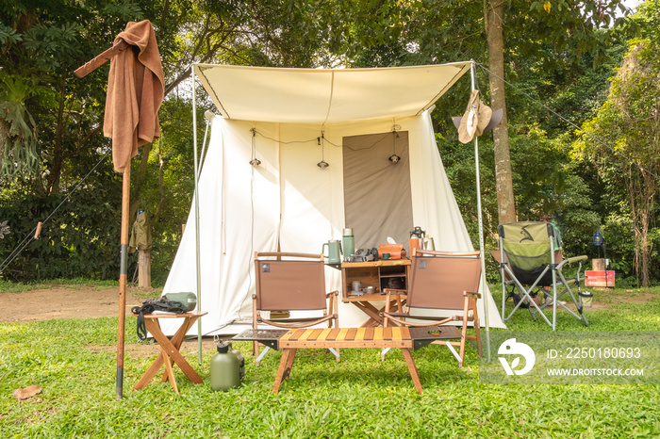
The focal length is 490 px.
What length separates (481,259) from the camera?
3.20 m

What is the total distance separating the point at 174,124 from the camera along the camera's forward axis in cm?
1136

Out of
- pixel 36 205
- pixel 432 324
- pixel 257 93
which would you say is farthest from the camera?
pixel 36 205

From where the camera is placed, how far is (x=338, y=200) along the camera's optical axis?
4785mm

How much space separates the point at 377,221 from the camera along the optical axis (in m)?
4.71

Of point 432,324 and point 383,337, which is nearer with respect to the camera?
point 383,337

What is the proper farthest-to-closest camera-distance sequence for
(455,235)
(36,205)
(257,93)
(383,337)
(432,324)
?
(36,205), (455,235), (257,93), (432,324), (383,337)

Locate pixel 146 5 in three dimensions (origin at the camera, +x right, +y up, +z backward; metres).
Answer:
(-3.09, 3.61, -8.22)

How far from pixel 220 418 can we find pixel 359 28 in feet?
17.4

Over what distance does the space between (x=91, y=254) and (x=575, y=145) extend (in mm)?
9276

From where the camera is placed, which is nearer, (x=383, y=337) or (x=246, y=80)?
(x=383, y=337)

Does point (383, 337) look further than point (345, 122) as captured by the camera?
No

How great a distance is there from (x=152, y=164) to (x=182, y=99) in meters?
2.10

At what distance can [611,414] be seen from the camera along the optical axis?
2100mm

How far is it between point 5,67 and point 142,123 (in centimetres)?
643

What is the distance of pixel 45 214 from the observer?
903 cm

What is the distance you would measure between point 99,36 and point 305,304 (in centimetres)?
714

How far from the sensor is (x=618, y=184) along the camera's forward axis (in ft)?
33.6

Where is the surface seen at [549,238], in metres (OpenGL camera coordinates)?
(1.88, -0.17, -4.20)

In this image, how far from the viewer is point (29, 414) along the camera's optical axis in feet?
7.70

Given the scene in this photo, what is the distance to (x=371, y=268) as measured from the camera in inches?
162

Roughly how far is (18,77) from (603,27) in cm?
758

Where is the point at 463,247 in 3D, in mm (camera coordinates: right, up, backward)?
(1208, -252, -4422)
